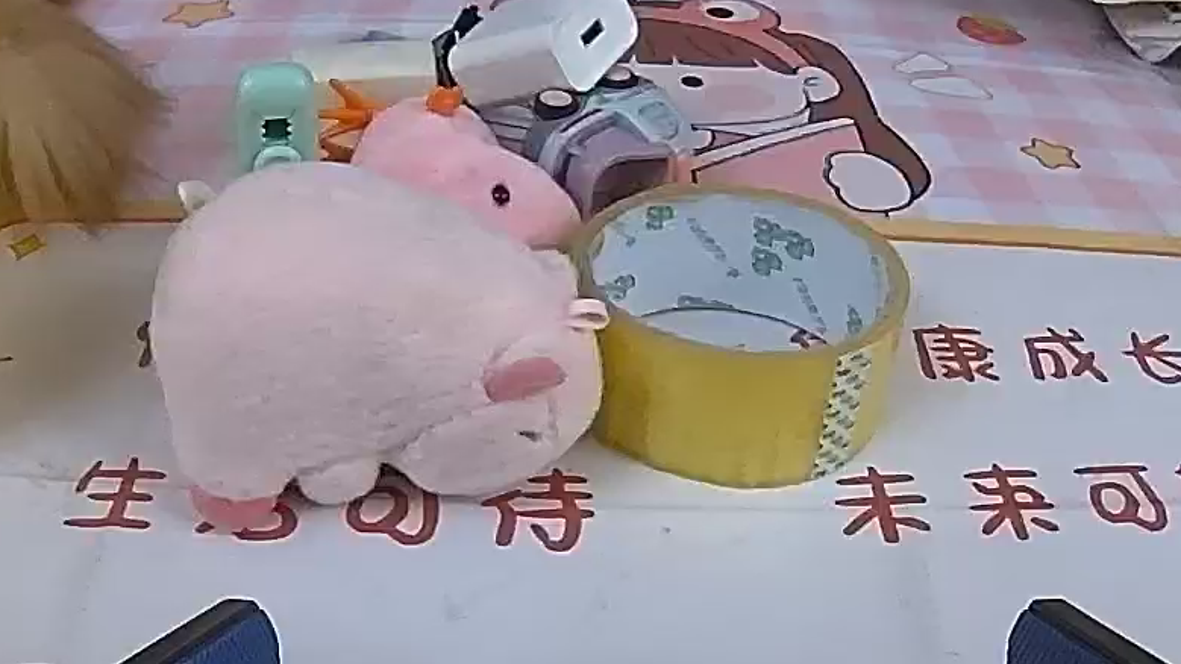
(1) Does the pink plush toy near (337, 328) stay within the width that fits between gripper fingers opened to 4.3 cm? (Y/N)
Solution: N.
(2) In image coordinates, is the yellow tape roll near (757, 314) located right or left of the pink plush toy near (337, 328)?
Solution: Right.
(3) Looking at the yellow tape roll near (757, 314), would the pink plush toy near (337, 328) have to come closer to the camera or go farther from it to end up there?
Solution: Farther.
